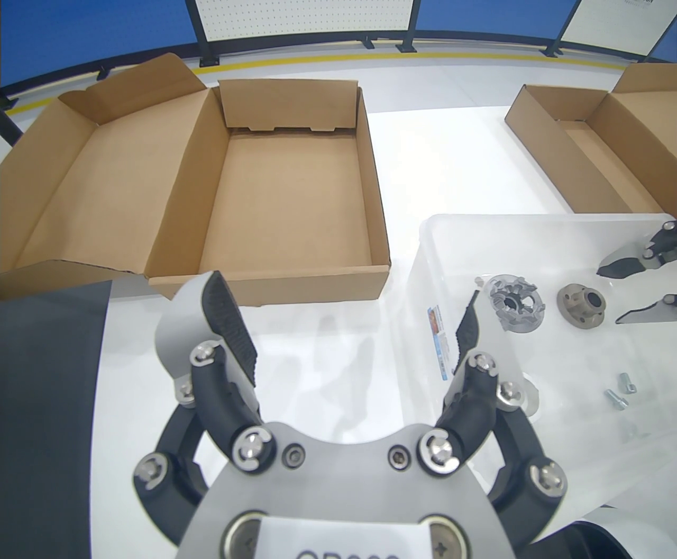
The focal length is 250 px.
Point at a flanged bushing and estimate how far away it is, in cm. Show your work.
Pixel: (582, 307)
Endpoints: (574, 325), (587, 286)
Size in pixels = √((587 - 574)² + (325 - 286)²) = 41 px
Actual size ≈ 4.6 cm
Distance = focal length × actual size / size in pixels = 250 × 4.6 / 41 = 28.0 cm
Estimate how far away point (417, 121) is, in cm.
43.6
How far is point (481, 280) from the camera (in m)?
0.297
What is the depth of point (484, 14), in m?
1.432
